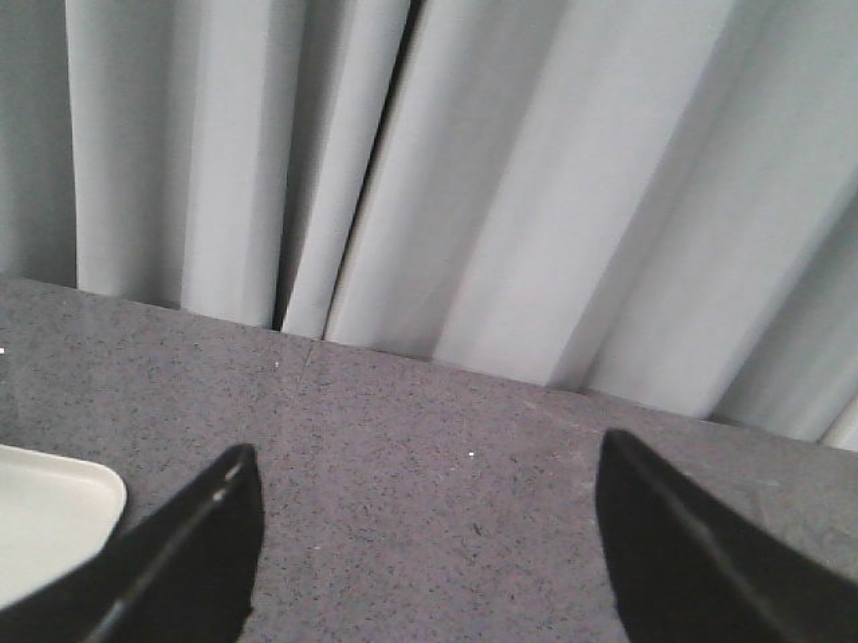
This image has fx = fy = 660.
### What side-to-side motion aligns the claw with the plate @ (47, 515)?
left by 25.3 centimeters

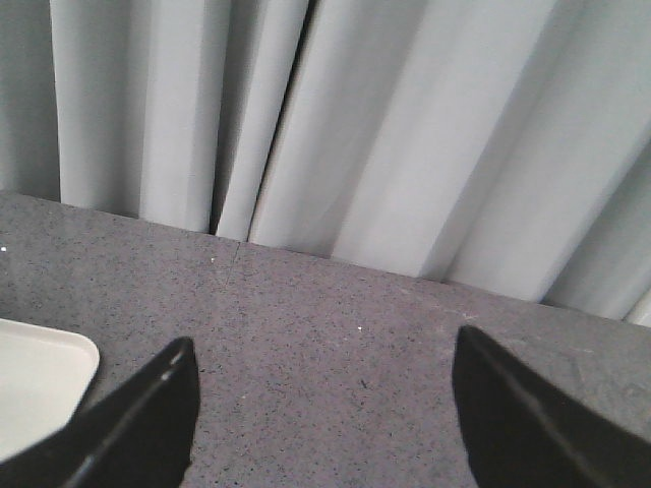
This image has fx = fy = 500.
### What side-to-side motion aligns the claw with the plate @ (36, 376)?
left by 25.2 centimeters

